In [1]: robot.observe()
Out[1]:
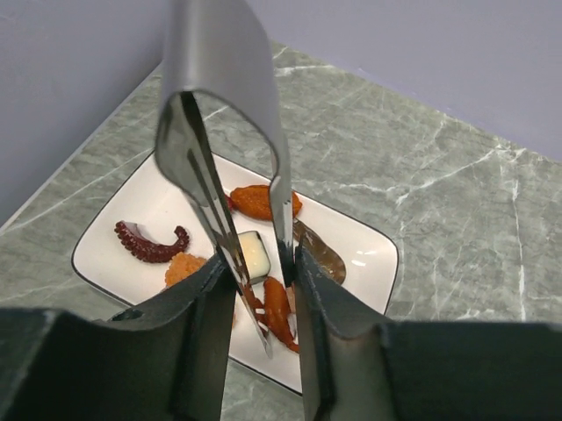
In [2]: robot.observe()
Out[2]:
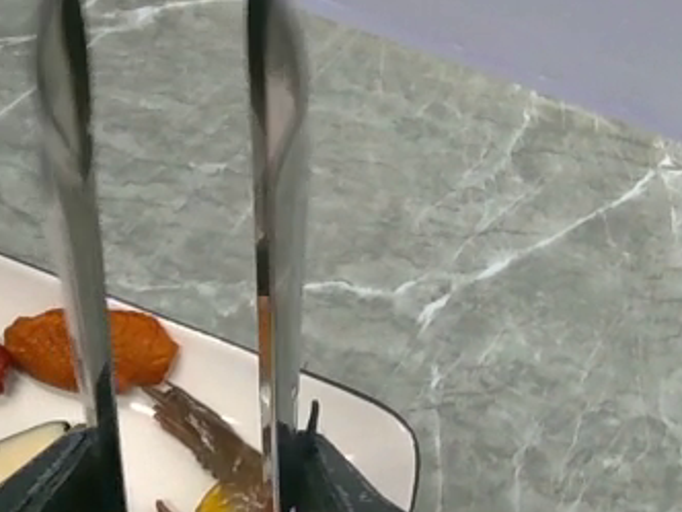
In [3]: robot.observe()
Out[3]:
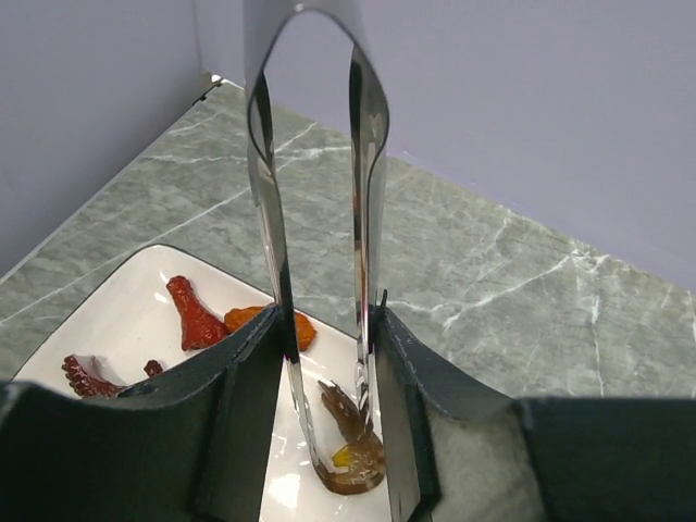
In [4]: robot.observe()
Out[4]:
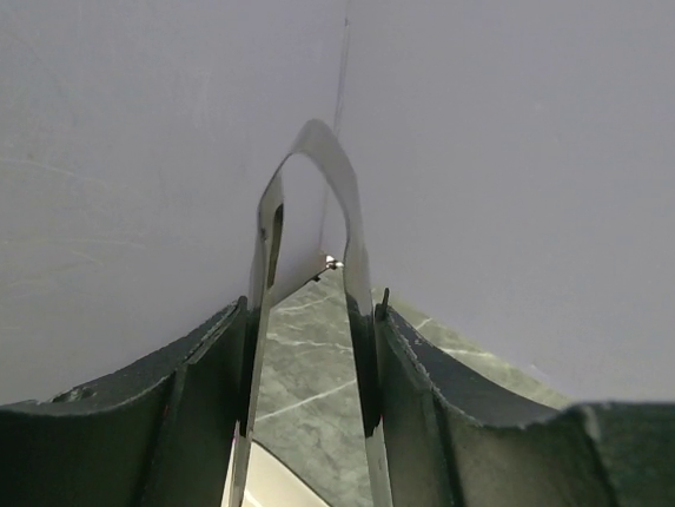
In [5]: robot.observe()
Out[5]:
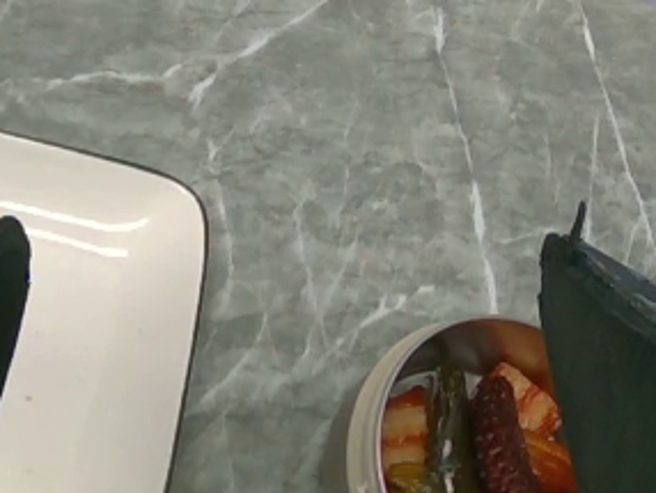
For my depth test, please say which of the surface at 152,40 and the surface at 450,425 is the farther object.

The surface at 152,40

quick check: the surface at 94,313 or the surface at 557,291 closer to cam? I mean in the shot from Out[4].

The surface at 94,313

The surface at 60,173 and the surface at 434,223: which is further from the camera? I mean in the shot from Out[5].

The surface at 434,223

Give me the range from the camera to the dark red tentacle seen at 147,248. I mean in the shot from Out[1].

0.285 m

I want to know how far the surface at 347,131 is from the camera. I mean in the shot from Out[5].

0.429 m

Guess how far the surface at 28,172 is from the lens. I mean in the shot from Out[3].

0.335 m

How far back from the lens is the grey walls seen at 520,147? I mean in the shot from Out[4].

0.352 m

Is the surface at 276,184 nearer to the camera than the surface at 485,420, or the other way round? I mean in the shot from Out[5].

The surface at 485,420

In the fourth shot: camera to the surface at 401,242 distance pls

0.462 m

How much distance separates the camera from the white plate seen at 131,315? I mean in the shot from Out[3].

0.301 m

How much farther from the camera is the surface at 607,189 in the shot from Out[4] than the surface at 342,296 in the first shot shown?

0.233 m

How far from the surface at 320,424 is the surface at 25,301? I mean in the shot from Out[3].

0.237 m

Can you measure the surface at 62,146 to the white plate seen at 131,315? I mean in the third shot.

0.169 m

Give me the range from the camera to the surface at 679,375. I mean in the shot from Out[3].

0.367 m

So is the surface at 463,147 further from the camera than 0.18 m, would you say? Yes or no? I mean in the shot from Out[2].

Yes

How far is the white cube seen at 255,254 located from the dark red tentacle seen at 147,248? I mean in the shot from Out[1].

0.090 m

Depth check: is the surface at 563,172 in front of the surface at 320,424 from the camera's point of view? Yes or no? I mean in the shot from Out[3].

No

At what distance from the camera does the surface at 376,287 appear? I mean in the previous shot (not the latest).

0.498 m

